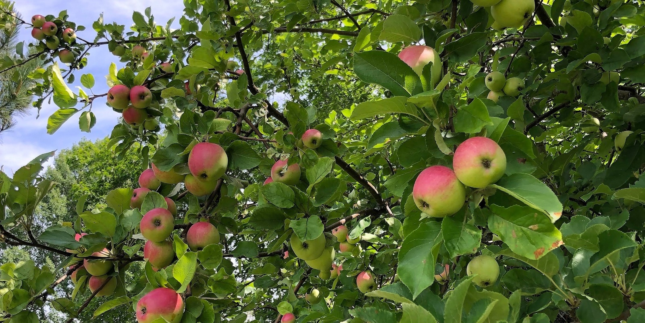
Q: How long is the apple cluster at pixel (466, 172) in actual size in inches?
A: 4.6 inches
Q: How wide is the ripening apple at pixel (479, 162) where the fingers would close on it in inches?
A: 2.3 inches
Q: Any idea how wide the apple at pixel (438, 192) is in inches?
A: 2.4 inches
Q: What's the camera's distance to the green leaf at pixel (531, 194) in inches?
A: 19.0 inches
